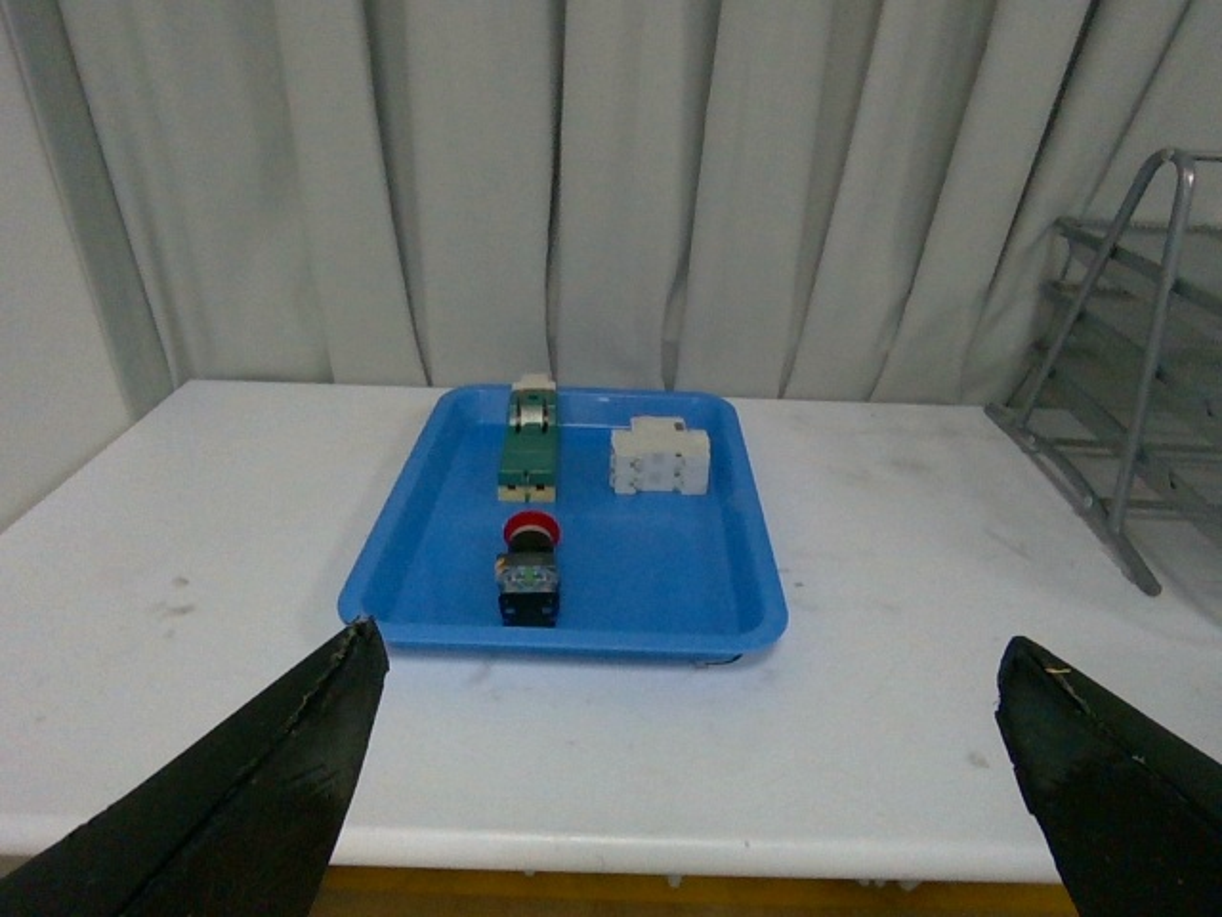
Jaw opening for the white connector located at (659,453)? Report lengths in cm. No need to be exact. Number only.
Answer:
8
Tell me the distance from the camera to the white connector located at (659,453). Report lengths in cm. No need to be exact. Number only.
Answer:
59
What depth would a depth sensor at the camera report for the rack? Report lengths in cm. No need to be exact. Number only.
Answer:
54
